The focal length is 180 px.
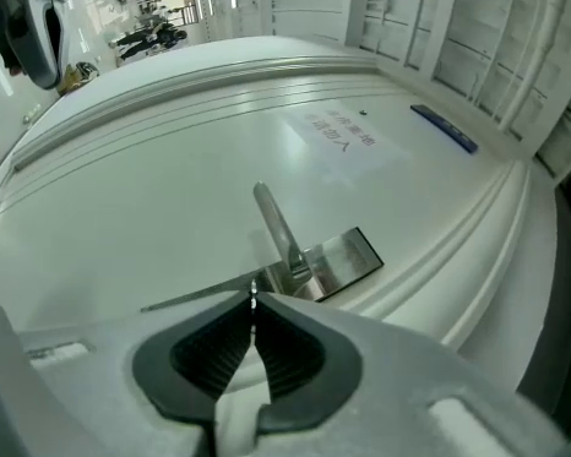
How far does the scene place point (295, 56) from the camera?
0.68 meters

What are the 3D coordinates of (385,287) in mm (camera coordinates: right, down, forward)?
(129, 78, 231)

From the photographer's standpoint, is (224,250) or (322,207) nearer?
(224,250)

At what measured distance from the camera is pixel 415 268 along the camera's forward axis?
0.24 meters

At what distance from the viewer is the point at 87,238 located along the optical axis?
23.5 centimetres

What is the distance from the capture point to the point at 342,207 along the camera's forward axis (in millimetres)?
311

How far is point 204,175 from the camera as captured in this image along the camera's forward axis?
329 mm

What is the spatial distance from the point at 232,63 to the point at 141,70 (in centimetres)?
77.5

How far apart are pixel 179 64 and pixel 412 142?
47.87 inches

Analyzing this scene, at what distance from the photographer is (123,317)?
18.9cm

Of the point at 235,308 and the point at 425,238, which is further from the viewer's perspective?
the point at 425,238

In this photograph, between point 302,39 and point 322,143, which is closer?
point 322,143

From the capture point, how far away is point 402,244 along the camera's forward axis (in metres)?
0.28

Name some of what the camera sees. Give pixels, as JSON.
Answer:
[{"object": "key", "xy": [254, 289]}]

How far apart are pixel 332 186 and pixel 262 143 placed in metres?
0.19

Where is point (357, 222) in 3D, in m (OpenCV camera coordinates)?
(0.116, -0.008, 0.298)

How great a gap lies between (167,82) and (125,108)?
0.20 m

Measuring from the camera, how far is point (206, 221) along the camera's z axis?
280 mm
